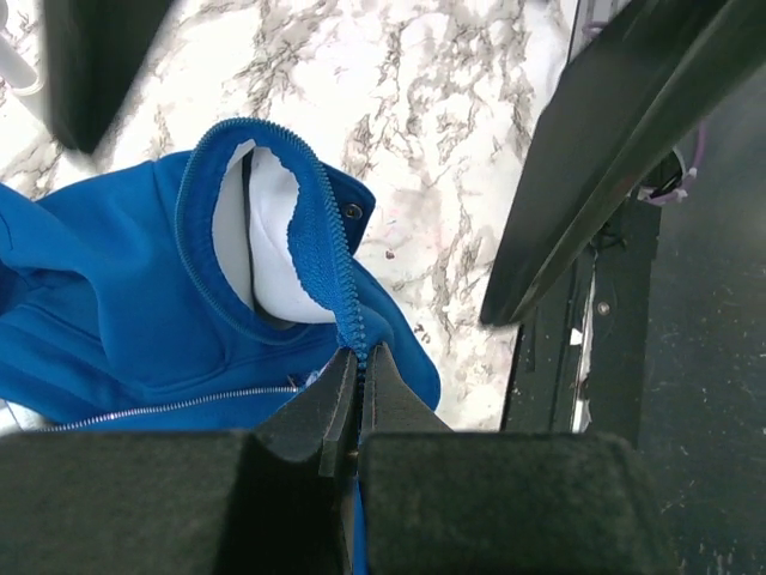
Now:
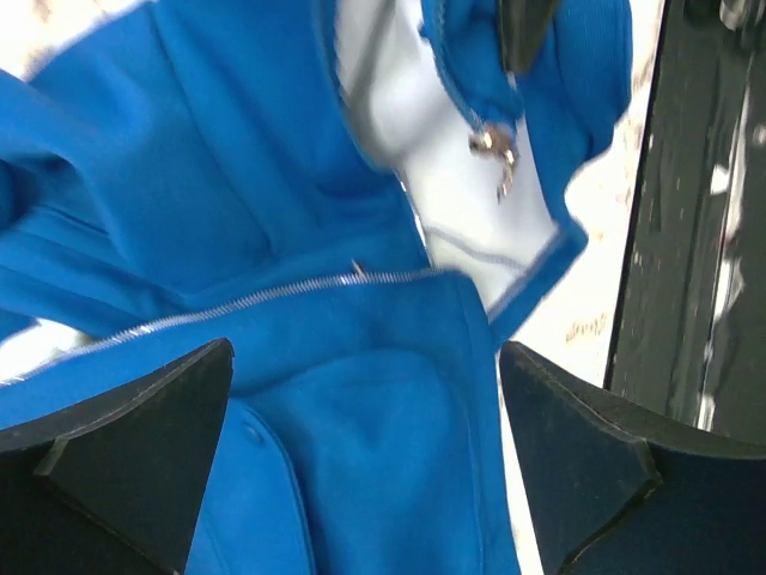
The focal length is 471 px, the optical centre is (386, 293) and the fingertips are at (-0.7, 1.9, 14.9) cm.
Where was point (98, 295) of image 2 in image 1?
[63, 383]
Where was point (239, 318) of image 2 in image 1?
[191, 413]
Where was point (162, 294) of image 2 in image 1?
[119, 387]
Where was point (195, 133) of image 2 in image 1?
[180, 263]
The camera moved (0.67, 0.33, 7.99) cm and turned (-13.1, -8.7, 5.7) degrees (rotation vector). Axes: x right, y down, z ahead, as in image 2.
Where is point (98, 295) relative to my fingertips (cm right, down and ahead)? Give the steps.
In image 1: (63, 383)
Lens distortion: small
Corrected for the turn = (63, 383) rotated by (13.1, 8.7, -5.7) degrees = (169, 296)
Disparity in x = 169 - 98 = 71 px
Pixels from centre = 169 - 386 = -217 px
Depth = (focal length × move right - pixels from centre × move ahead) / disparity = (471 × 0.67 - (-217) × 7.99) / 71 = (315.57 - (-1733.83)) / 71 = 2049.4 / 71 = 28.9 cm
Right of the camera ≈ -17.9 cm
Down from the camera ≈ 0.1 cm
From the fingertips = (right, down, depth) - fingertips = (-17.9, 0.1, 28.9) - (-0.7, 1.9, 14.9) = (-17.2, -1.8, 14.0) cm
If I closed now, would that point be between the fingertips? no
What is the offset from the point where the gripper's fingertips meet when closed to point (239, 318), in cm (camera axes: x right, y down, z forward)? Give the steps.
In image 1: (191, 413)
Lens distortion: small
Corrected for the turn = (191, 413) rotated by (13.1, 8.7, -5.7) degrees = (282, 314)
Disparity in x = 282 - 239 = 43 px
Pixels from centre = 282 - 386 = -104 px
Depth = (focal length × move right - pixels from centre × move ahead) / disparity = (471 × 0.67 - (-104) × 7.99) / 43 = (315.57 - (-830.96)) / 43 = 1146.53 / 43 = 26.7 cm
Right of the camera = (x - centre x) × depth / focal length = (239 - 386) × 26.7 / 471 = -8.3 cm
Down from the camera = (y - centre y) × depth / focal length = (318 - 293) × 26.7 / 471 = 1.4 cm
From the fingertips = (right, down, depth) - fingertips = (-8.3, 1.4, 26.7) - (-0.7, 1.9, 14.9) = (-7.6, -0.5, 11.8) cm
If I closed now, would that point be between the fingertips? no
